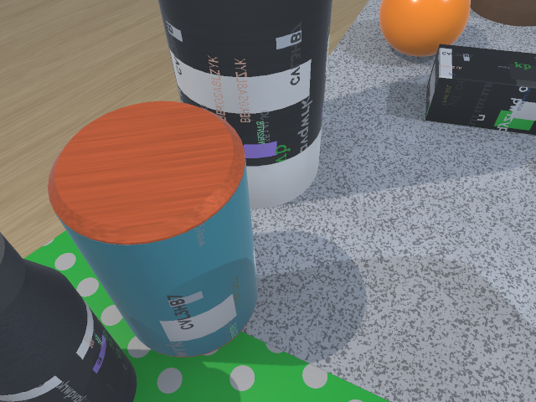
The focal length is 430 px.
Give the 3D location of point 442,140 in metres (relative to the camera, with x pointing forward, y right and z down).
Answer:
(0.323, 0.130, -0.045)

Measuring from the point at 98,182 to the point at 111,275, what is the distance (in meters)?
0.035

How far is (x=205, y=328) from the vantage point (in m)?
0.201

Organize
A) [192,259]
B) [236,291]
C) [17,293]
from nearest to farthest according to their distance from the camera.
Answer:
[17,293]
[192,259]
[236,291]

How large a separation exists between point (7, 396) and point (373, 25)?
0.421 metres

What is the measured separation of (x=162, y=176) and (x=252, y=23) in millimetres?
82

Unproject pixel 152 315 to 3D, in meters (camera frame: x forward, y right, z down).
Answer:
(0.184, -0.049, 0.048)

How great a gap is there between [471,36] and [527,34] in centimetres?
5.3

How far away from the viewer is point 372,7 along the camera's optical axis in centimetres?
45.7

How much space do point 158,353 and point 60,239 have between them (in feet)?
0.346

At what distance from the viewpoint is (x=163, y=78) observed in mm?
2015

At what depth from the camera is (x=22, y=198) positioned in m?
1.563

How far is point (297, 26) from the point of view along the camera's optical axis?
197mm

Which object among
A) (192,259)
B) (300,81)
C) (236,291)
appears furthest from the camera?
(300,81)

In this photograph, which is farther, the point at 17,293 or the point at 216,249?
the point at 216,249

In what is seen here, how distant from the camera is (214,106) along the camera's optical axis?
227 mm

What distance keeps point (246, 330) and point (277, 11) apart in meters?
0.158

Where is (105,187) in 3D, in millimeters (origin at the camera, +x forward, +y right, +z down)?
(153, -57, -5)

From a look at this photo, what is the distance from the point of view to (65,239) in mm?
276

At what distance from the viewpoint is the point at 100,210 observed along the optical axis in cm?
14.6

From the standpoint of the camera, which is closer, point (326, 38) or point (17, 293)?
point (17, 293)

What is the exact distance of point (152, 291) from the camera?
16.7cm
